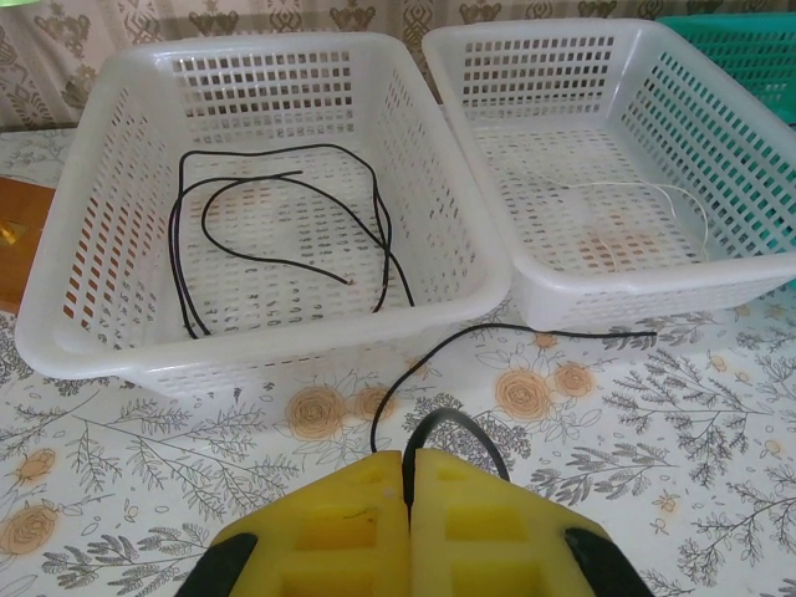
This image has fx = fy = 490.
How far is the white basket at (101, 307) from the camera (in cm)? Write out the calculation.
Actual span: about 26.5 cm
Opposite edges: (43, 235), (473, 181)
Span in the image = sqrt((473 - 43)^2 + (235 - 181)^2) = 433 px
Distance from the camera = focal length * actual span / span in the image = 490 * 26.5 / 433 = 30.0 cm
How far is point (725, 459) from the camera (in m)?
0.32
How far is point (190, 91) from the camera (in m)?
0.46
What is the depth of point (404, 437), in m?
0.32
